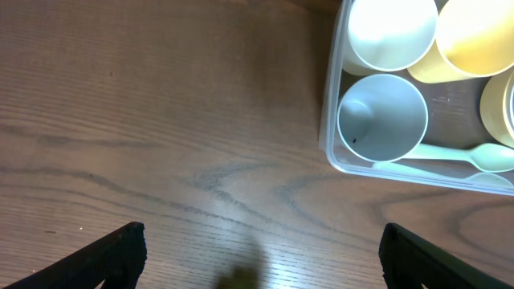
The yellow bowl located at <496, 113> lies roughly 12 inches from the fingertips.
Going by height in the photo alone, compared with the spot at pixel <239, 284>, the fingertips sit higher.
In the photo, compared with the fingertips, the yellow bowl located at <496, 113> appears higher.
